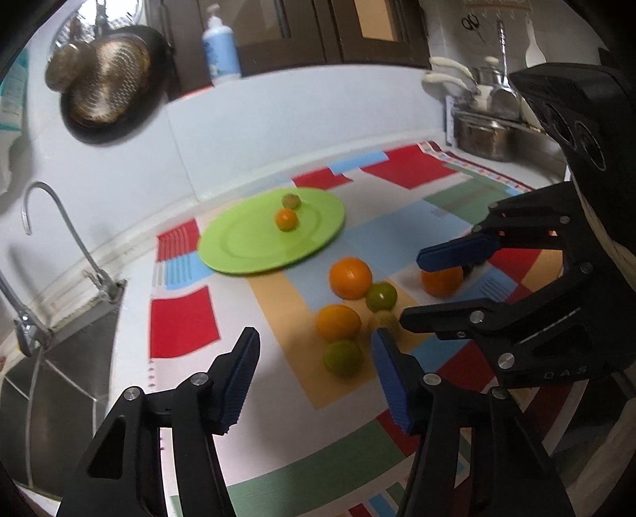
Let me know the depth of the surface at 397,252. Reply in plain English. The camera sees the surface at 397,252 at a depth of 0.270 m.
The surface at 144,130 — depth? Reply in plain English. The distance between the lens and the surface at 144,130 is 0.296 m.
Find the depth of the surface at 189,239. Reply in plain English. The photo places the surface at 189,239 at a depth of 0.382 m.
